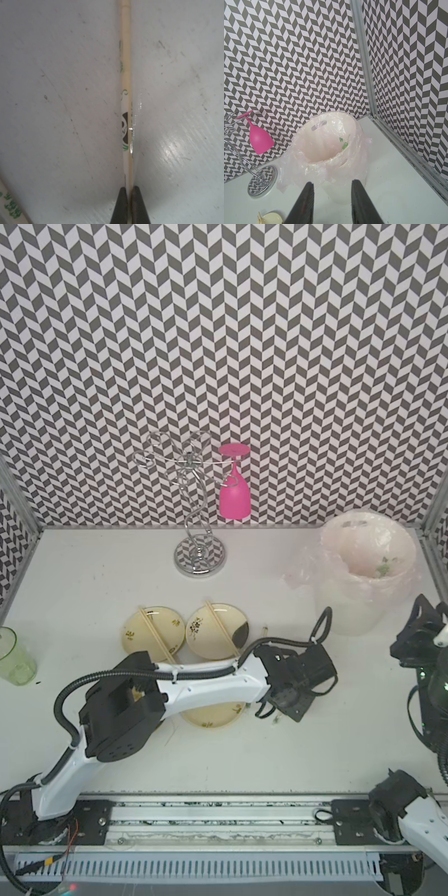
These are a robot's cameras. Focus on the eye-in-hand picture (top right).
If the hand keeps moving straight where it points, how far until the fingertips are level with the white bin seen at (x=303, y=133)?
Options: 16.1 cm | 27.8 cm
27.8 cm
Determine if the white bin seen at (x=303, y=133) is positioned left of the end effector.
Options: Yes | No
Yes
